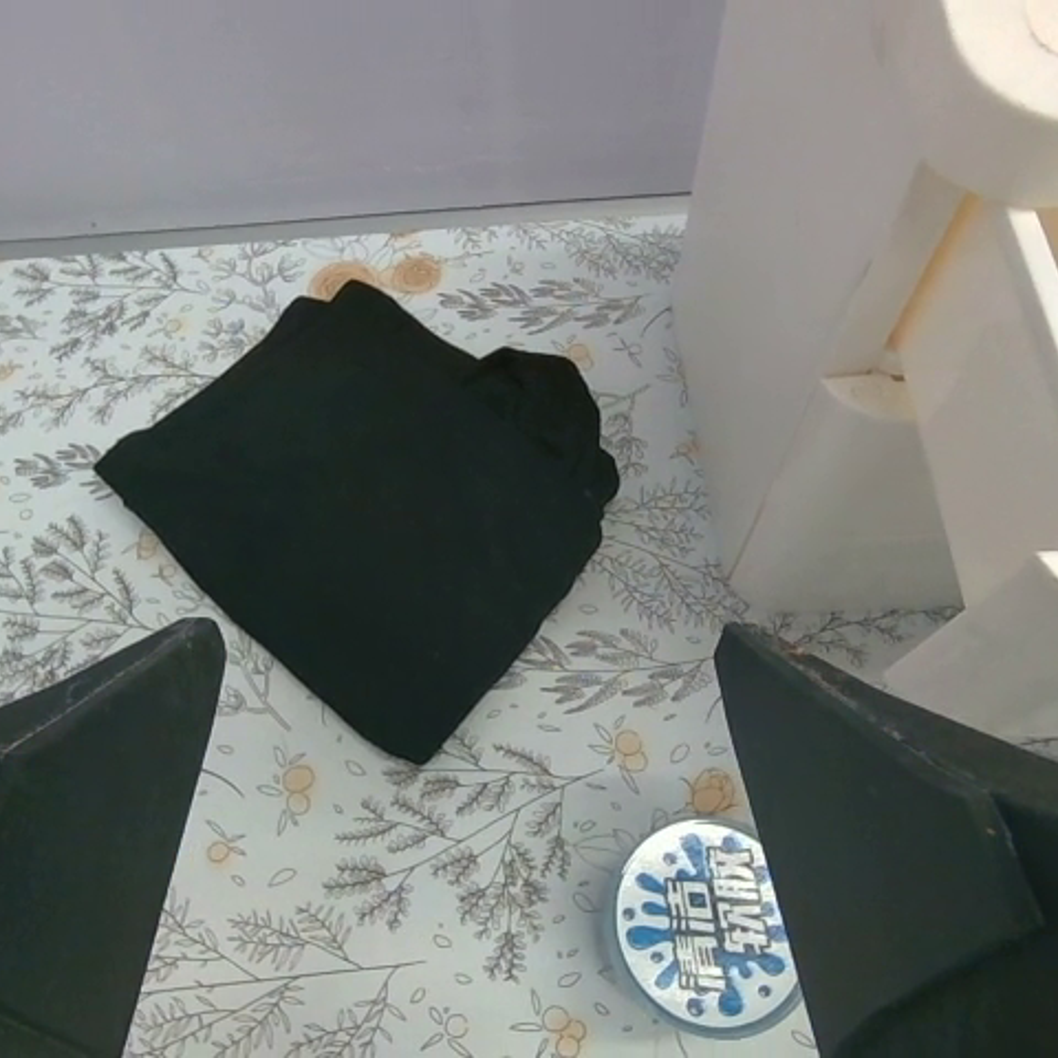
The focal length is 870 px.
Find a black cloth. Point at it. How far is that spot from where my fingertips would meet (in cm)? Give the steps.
Where the fingertips would meet: pixel (468, 641), depth ≈ 14.9 cm
Black cloth: pixel (384, 497), depth ≈ 39.8 cm
Ahead = object depth − fingertip depth = 39.8 − 14.9 = 24.9 cm
Right of the fingertips ≈ -4.1 cm
Down from the fingertips ≈ -3.6 cm
Distance = √(ahead² + right² + down²) = √(24.9² + (-4.1)² + (-3.6)²) = 25.5 cm
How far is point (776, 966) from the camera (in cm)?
25.8
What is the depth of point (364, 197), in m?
0.513
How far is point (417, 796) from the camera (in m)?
0.356
